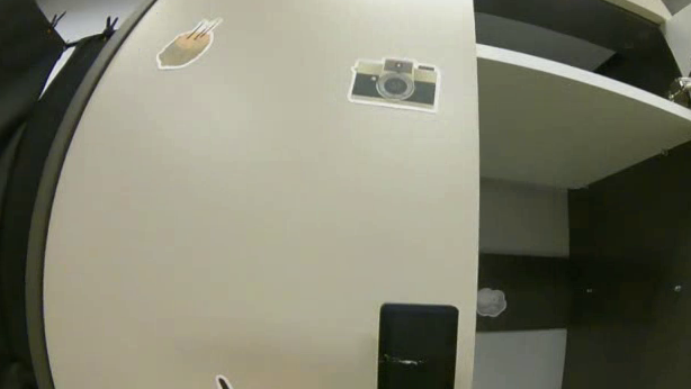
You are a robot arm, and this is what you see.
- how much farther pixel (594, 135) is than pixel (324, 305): 12 centimetres
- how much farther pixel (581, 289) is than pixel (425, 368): 27 centimetres
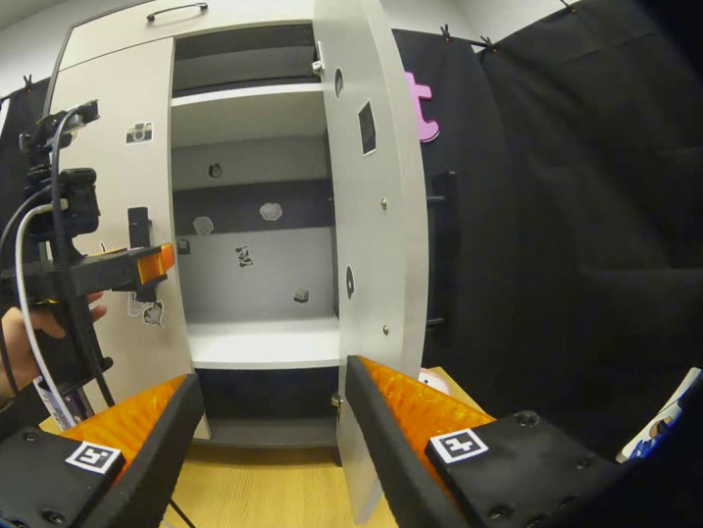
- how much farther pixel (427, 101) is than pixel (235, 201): 22 centimetres
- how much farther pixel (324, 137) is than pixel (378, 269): 41 centimetres
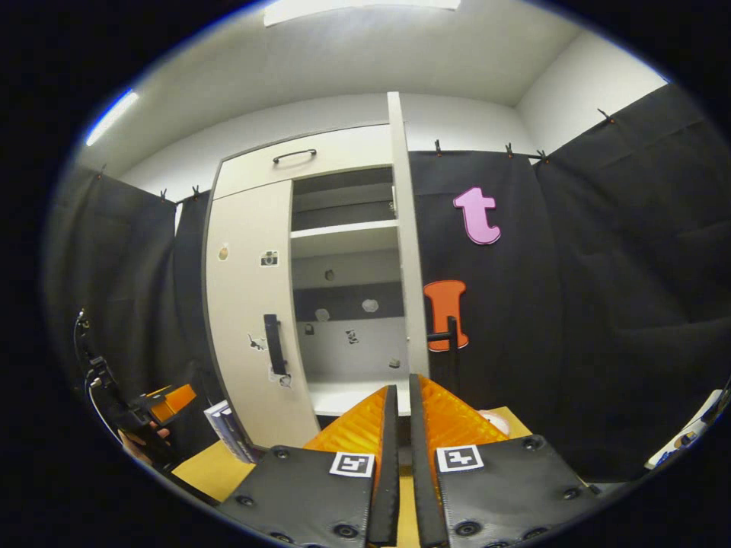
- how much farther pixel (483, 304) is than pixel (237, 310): 35 centimetres
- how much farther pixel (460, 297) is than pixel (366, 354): 14 centimetres
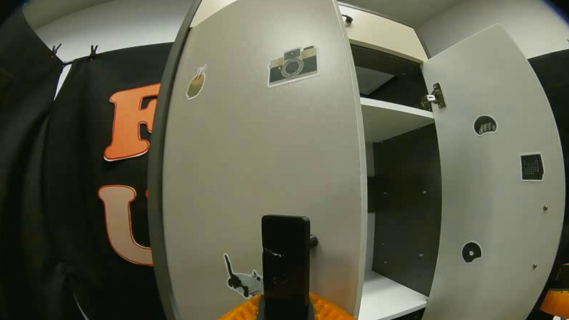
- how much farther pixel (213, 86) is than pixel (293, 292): 10 centimetres
